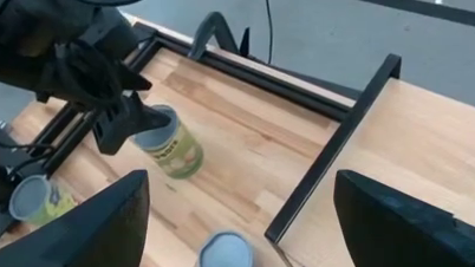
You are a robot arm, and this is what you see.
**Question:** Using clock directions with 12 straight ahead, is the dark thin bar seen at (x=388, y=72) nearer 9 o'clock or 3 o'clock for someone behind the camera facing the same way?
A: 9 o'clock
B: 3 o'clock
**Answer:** B

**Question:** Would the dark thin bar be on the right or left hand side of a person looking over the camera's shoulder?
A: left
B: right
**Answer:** B

